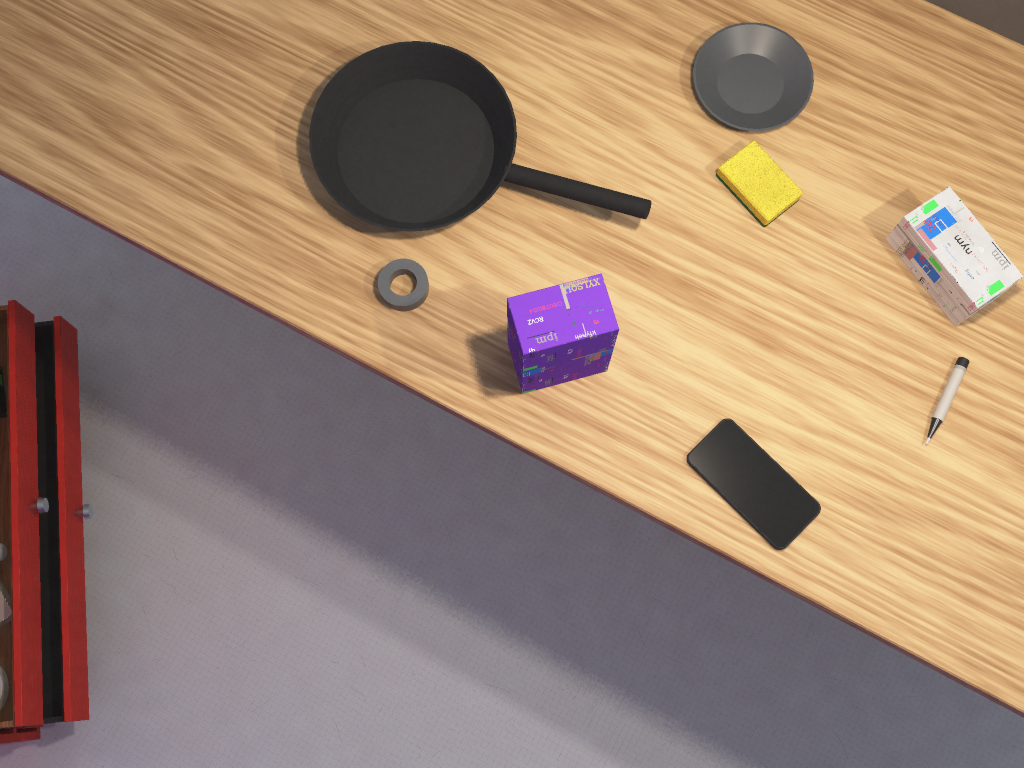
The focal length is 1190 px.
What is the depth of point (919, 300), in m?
1.36
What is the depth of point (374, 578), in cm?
215.8
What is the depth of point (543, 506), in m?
2.19
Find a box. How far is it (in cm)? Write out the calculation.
Pixel: (953, 256)
Edges: (916, 209), (990, 302)
Apparent size = √((990 − 916)² + (302 − 209)²) = 119 px
True size ≈ 13.0 cm
Depth = focal length × true size ÷ apparent size = 1190 × 13.0 ÷ 119 = 130.0 cm
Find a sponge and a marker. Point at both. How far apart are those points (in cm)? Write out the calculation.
Sponge: at (759, 183), depth ≈ 137.4 cm
Marker: at (947, 395), depth ≈ 132.2 cm
Offset across the image ≈ 31.5 cm
Depth offset = 137.4 − 132.2 = 5.2 cm
Distance = √(offset across the image² + depth offset²) = √(31.5² + 5.2²) = 31.9 cm
